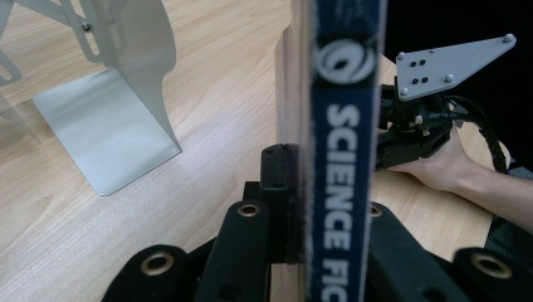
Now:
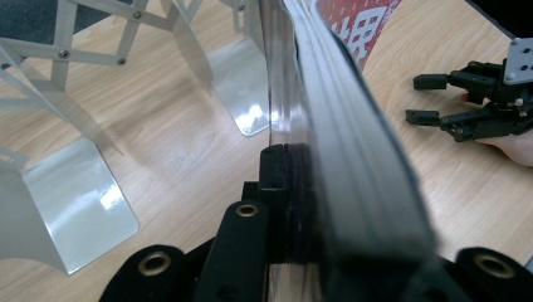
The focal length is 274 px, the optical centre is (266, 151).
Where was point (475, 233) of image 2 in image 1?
hidden
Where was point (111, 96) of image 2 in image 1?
out of view
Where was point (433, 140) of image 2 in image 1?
hidden
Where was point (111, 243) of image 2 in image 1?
out of view
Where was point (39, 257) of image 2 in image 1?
out of view
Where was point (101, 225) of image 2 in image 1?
out of view
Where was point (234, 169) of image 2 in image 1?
[78, 246]
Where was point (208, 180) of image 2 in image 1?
[28, 273]
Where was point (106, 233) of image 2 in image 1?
out of view
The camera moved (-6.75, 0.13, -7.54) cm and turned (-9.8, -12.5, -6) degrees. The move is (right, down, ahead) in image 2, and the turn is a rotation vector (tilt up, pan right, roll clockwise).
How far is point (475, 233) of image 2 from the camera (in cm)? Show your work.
In image 1: hidden, so can't triangulate
Estimated depth ~ 33.3 cm
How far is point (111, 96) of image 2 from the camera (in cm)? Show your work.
In image 1: out of view, so can't triangulate
Estimated depth ~ 35.4 cm
